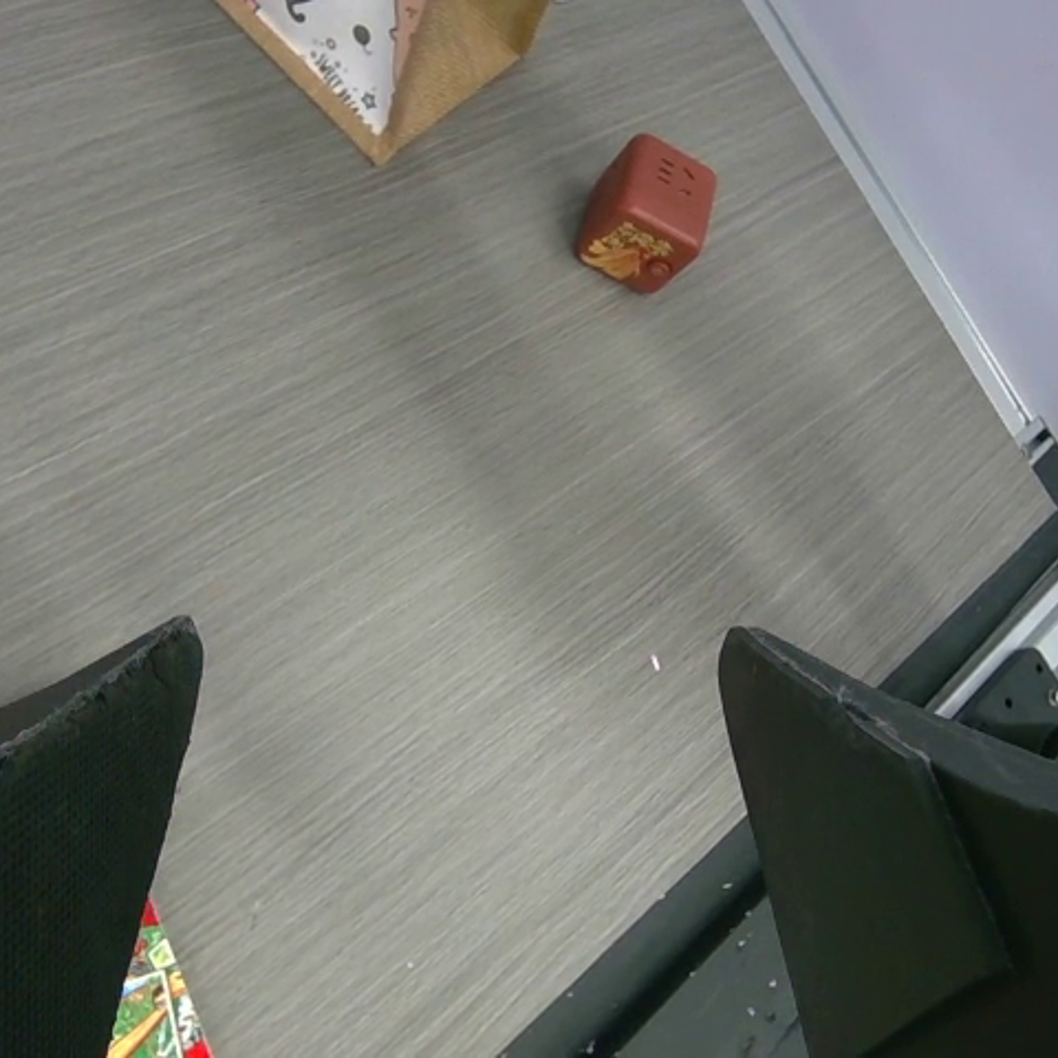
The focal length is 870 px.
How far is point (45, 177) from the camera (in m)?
0.40
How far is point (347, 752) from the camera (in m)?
0.39
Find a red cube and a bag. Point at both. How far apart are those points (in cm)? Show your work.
Red cube: at (649, 208), depth ≈ 46.0 cm
Bag: at (389, 67), depth ≈ 44.6 cm
Offset in the image plane ≈ 15.4 cm
Depth offset = 46.0 − 44.6 = 1.4 cm
Straight-line distance = √(offset in the image plane² + depth offset²) = √(15.4² + 1.4²) = 15.5 cm
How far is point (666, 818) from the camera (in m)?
0.45
